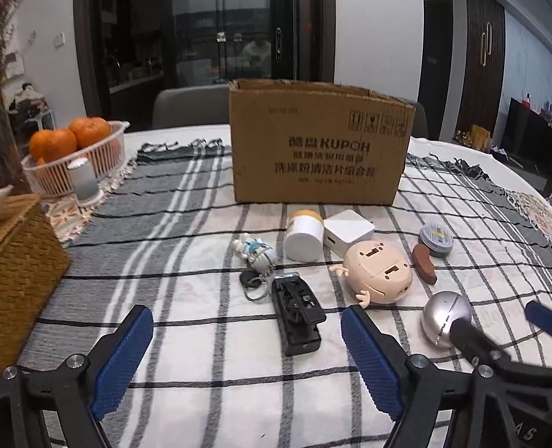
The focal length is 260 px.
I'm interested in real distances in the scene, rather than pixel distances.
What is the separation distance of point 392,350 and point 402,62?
1744 millimetres

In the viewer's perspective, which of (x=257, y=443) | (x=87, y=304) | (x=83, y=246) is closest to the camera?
(x=257, y=443)

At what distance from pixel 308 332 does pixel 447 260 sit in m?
0.218

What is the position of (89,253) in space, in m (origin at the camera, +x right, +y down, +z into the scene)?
(-0.223, 0.034, 0.256)

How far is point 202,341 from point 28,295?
0.185 m

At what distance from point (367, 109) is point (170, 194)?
11.62 inches

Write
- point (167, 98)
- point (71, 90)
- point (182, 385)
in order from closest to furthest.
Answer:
point (182, 385) → point (167, 98) → point (71, 90)

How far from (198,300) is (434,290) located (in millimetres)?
243

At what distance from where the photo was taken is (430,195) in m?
0.413

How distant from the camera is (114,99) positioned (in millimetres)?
1523

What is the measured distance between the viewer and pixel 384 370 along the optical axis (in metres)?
0.072

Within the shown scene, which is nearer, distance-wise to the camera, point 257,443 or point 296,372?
point 257,443

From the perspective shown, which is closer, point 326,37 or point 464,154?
point 464,154

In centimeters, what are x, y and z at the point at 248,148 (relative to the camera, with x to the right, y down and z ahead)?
(-3.1, -8.9, 30.0)

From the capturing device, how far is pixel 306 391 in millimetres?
161

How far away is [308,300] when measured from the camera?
175 millimetres

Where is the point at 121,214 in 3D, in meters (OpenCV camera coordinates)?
(-0.217, -0.016, 0.324)

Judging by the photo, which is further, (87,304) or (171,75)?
(171,75)

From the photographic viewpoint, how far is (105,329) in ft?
0.599

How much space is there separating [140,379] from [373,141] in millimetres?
345

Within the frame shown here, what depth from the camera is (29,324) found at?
0.156 meters

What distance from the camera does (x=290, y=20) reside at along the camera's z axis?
1.202 metres

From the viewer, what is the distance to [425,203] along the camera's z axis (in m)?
0.386
